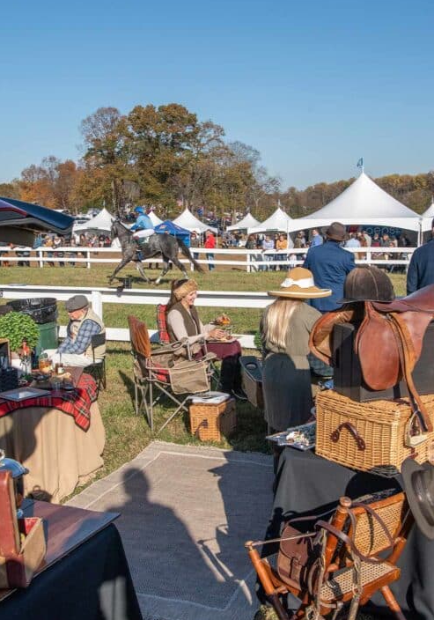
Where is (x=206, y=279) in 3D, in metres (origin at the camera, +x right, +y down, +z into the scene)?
(-0.35, -0.98, 21.87)

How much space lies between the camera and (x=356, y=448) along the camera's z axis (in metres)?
3.14

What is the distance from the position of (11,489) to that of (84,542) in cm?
60

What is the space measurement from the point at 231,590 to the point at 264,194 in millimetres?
72684

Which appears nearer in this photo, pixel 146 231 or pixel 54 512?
pixel 54 512

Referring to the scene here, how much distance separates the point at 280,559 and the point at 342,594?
322 millimetres

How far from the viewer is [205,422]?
668 centimetres

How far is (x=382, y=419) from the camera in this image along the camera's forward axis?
3021 mm

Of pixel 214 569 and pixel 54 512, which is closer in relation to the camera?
pixel 54 512

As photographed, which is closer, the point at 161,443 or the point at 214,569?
the point at 214,569

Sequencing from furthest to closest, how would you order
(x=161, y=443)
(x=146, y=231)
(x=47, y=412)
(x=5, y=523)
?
(x=146, y=231) → (x=161, y=443) → (x=47, y=412) → (x=5, y=523)

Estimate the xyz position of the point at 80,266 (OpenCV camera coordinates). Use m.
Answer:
(-6.02, -1.92, 29.53)

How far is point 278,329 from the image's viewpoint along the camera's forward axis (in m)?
5.44

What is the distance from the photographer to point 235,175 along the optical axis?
2391 inches

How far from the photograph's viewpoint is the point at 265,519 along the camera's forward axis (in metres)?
4.86

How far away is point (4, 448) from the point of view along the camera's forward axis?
17.2ft

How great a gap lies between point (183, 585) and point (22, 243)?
2.27m

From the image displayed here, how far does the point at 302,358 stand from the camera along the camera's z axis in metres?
5.39

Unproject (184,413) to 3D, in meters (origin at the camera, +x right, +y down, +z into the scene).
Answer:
(-0.36, 1.15, 7.44)

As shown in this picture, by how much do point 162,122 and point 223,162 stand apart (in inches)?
338

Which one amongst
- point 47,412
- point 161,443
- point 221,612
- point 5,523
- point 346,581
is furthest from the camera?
point 161,443

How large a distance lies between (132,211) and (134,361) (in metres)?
48.4

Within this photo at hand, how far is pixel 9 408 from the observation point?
517 centimetres
